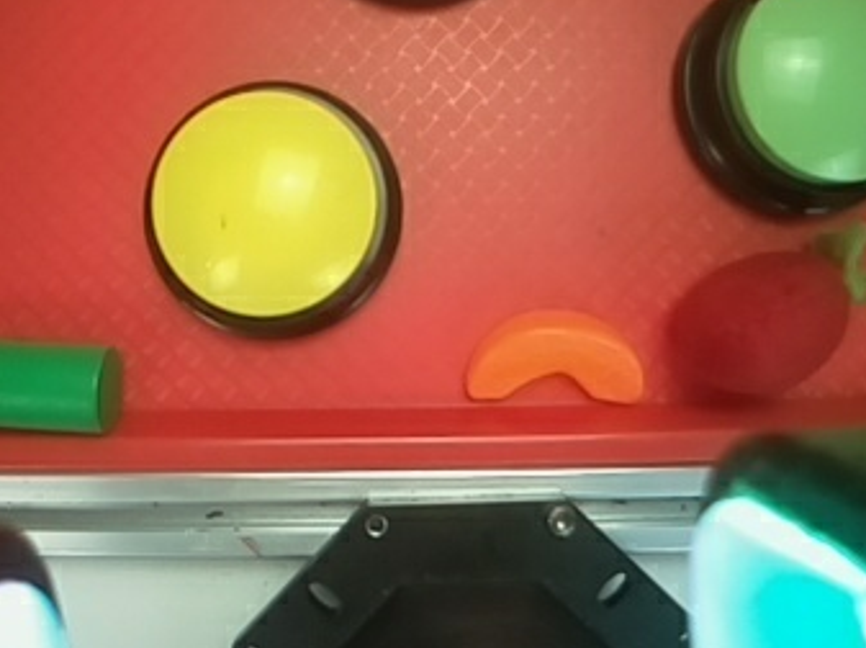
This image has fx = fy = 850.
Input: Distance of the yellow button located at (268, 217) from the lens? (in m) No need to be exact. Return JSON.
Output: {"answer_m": 0.26}
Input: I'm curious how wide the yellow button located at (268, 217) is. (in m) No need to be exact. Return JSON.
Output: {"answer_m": 0.08}
